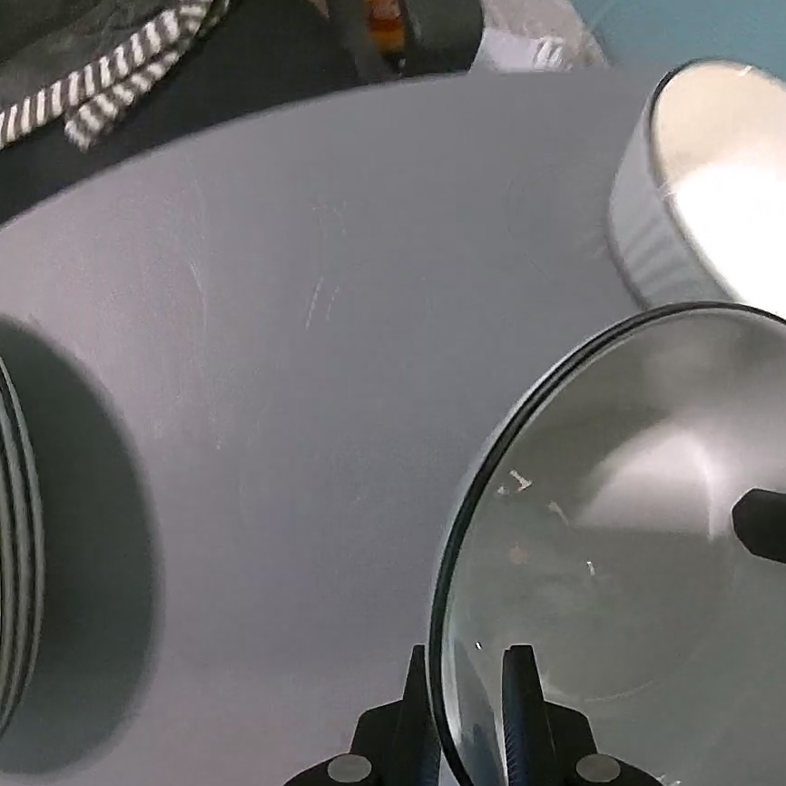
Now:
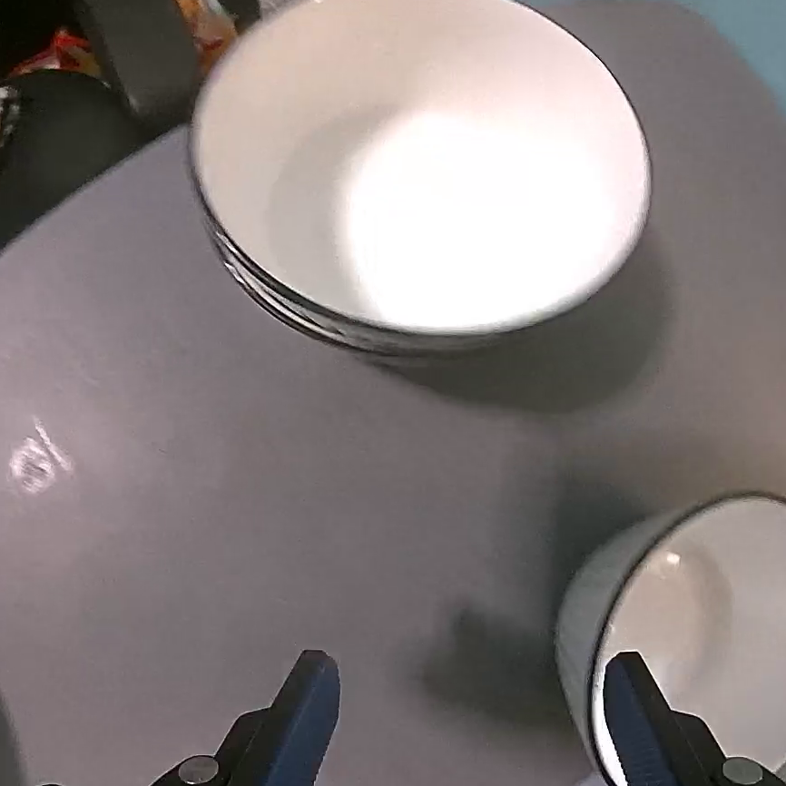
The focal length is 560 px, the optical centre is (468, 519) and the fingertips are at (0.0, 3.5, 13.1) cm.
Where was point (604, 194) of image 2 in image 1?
out of view
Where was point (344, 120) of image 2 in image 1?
[677, 157]
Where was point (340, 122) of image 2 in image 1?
[676, 158]
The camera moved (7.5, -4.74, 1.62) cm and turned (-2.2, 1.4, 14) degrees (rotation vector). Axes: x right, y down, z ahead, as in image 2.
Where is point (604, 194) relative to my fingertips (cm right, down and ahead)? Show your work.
Match in image 1: out of view, so can't triangulate
Depth ≈ 12.6 cm
Right of the camera ≈ 3.6 cm
Down from the camera ≈ -8.5 cm
From the fingertips = (right, down, depth) - fingertips = (3.6, -8.5, 12.6) - (0.0, 3.5, 13.1) = (3.6, -12.0, -0.5) cm
Would the fingertips close on that exact spot? no
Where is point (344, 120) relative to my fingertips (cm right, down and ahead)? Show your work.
Match in image 1: (677, 157)
Lens distortion: too large to triangulate
Depth ≈ 13.6 cm
Right of the camera ≈ -3.8 cm
Down from the camera ≈ -12.2 cm
From the fingertips = (right, down, depth) - fingertips = (-3.8, -12.2, 13.6) - (0.0, 3.5, 13.1) = (-3.8, -15.7, 0.5) cm
Would the fingertips close on that exact spot? no
